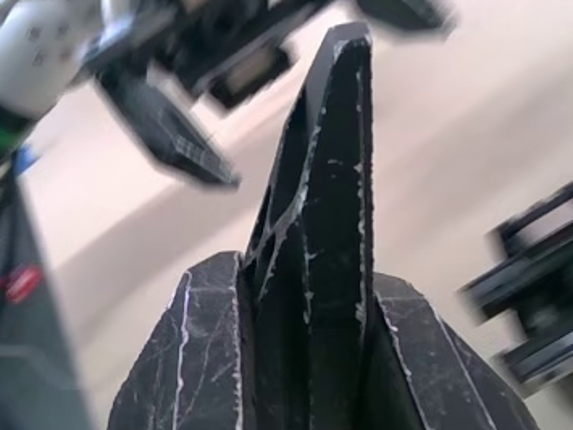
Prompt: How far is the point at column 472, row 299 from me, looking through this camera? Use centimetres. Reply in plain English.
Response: The camera is 18.6 cm from the point at column 472, row 299.

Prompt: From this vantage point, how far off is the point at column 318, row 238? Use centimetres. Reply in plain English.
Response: The camera is 7.0 cm from the point at column 318, row 238.

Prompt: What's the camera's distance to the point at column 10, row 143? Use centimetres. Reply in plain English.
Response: 32.8 cm.

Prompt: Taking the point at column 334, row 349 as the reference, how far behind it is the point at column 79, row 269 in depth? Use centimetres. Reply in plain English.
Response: Around 35.4 cm deeper.

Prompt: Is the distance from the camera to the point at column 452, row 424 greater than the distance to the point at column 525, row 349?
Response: No.

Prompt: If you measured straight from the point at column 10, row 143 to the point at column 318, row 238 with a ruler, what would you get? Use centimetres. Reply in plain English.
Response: Around 30.1 cm.

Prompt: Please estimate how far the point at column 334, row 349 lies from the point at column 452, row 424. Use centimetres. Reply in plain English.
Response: Around 1.6 cm.

